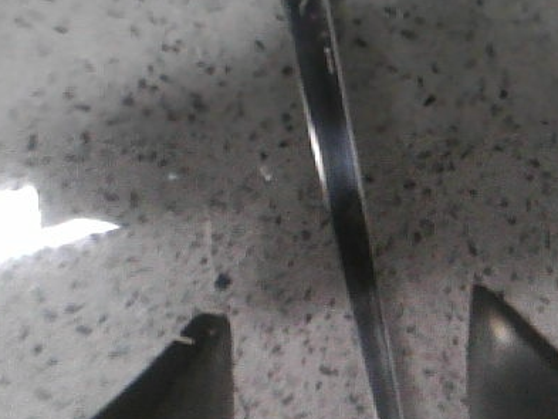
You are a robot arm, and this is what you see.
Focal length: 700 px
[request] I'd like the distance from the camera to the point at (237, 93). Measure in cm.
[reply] The image puts the point at (237, 93) at a depth of 13 cm.
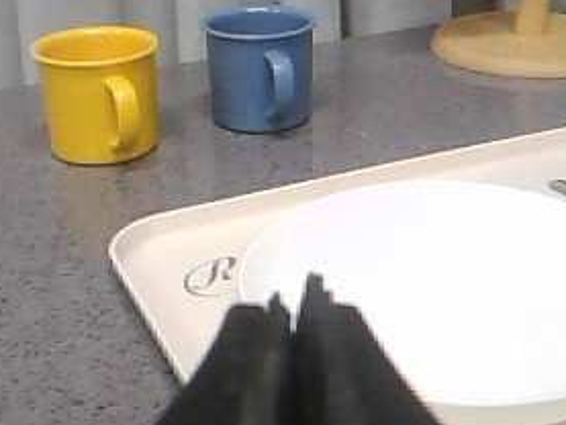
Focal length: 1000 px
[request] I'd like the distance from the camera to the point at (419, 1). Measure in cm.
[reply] The image puts the point at (419, 1) at a depth of 88 cm.
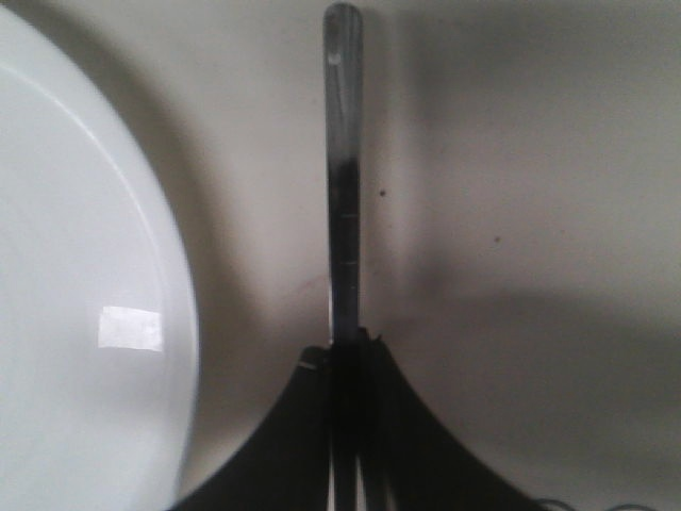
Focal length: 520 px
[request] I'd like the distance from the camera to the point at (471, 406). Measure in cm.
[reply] The image puts the point at (471, 406) at a depth of 13 cm.
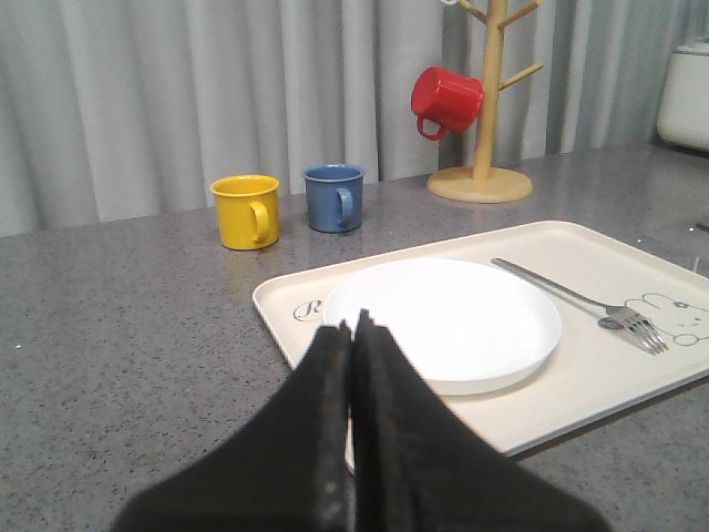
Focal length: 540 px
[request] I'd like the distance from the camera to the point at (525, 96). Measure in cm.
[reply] The image puts the point at (525, 96) at a depth of 93 cm.
